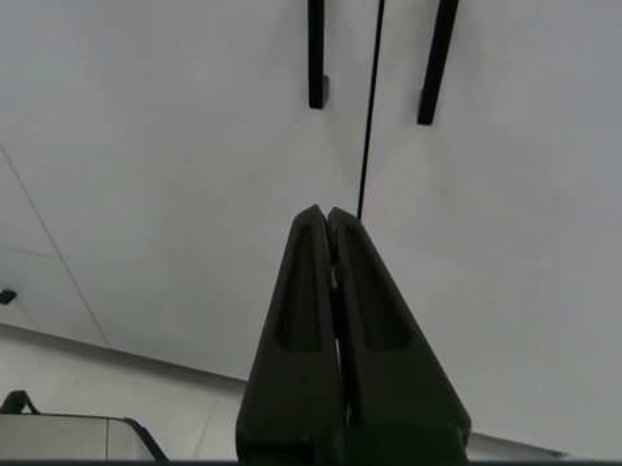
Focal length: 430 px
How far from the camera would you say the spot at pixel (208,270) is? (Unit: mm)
499 mm.
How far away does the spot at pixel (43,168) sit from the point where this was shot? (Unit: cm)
45.6 cm.
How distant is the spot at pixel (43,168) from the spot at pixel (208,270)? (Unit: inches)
8.3 in.
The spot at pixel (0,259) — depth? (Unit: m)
0.606 m.
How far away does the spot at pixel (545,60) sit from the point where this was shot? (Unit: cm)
27.7 cm.
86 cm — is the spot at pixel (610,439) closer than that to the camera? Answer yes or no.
Yes.
